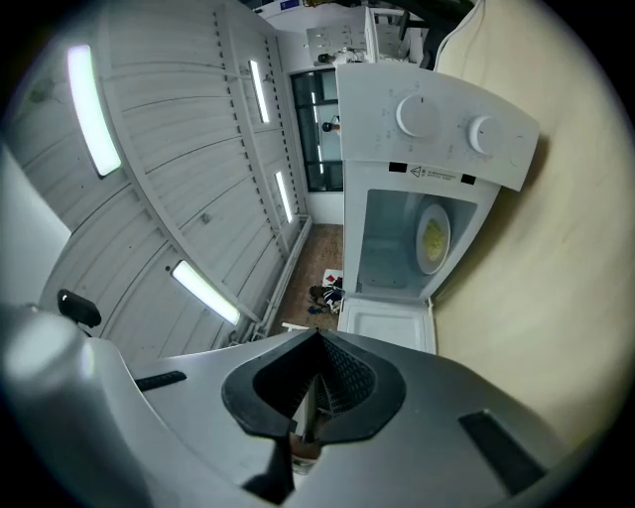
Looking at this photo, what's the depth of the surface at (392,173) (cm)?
About 15.8 centimetres.

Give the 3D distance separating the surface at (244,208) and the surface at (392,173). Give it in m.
About 2.954 metres.

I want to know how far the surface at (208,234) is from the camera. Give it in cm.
About 190.4 centimetres.

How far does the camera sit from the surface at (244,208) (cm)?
About 259.6 centimetres.

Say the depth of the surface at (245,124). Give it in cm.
About 204.6 centimetres.

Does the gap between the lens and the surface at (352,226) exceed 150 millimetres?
Yes.

